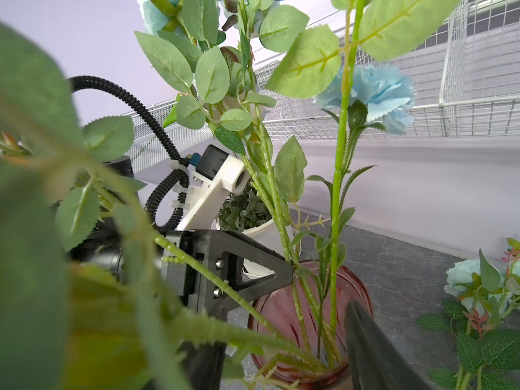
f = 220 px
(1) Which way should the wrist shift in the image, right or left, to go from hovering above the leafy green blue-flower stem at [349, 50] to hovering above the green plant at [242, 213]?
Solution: Left.
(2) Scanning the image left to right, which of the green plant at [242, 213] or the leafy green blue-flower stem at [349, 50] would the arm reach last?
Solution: The leafy green blue-flower stem.
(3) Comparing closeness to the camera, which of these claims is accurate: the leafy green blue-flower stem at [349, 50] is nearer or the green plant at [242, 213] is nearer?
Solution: The leafy green blue-flower stem is nearer.
